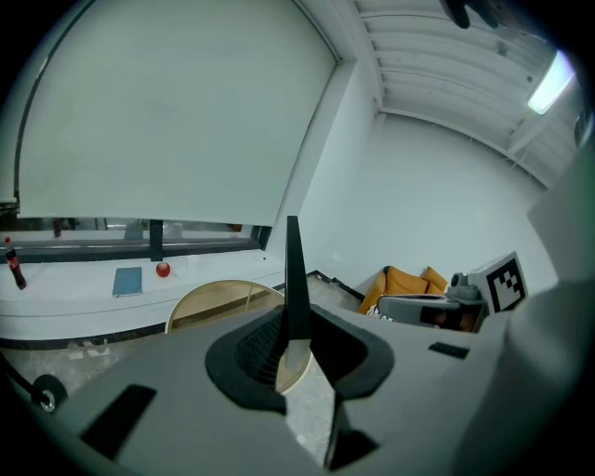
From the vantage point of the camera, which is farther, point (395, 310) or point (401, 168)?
point (401, 168)

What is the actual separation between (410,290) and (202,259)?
204.1 cm

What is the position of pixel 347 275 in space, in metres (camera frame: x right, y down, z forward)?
(0.714, 0.542, 1.927)

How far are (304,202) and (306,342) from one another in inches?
42.99

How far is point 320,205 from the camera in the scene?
4.364ft

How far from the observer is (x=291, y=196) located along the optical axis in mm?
1167

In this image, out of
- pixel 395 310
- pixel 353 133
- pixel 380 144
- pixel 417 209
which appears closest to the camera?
pixel 395 310

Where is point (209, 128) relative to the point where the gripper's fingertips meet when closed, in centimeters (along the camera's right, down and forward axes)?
(-45.5, -61.1, 42.7)

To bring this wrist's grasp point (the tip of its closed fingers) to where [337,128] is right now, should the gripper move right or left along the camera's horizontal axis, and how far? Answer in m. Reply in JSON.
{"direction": "right", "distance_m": 0.328}

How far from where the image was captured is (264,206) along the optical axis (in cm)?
106.7

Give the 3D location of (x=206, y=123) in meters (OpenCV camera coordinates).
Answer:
(-0.454, -0.576, 0.512)

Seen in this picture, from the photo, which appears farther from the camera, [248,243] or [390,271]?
[390,271]

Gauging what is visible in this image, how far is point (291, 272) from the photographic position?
120 mm

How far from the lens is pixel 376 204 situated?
1683 millimetres

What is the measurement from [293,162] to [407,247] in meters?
1.66

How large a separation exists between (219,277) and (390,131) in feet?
8.50

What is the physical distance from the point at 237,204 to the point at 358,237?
5.124ft

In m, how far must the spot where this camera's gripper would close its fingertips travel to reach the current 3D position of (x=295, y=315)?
0.02

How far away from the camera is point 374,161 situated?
1.65 metres

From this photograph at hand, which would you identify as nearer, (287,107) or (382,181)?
(287,107)

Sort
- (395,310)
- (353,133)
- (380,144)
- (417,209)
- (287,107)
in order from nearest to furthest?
(395,310), (287,107), (353,133), (417,209), (380,144)

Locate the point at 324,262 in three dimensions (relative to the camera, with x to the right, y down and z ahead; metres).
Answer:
(0.412, 0.372, 2.082)

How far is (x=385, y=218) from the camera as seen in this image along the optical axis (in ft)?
5.36

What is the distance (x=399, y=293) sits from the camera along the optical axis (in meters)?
1.33

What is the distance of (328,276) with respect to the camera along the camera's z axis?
2.06 m

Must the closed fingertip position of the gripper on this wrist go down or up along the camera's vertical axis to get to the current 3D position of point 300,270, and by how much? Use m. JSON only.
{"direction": "up", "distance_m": 0.025}

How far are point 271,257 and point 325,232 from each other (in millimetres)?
773
